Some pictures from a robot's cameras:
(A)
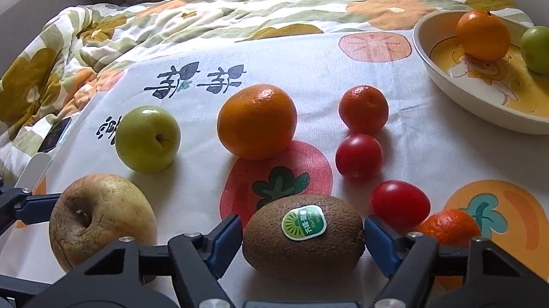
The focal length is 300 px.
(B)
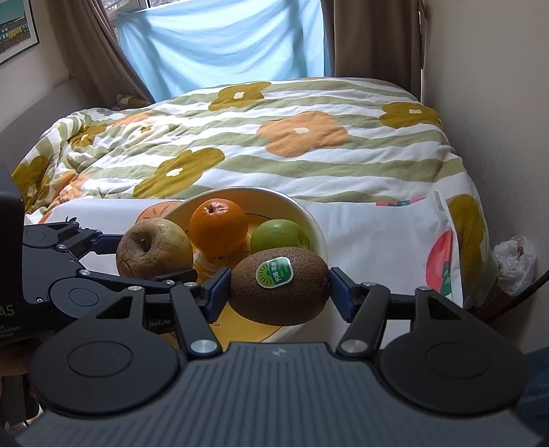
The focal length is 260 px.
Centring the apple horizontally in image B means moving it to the right.
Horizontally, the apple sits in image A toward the left.
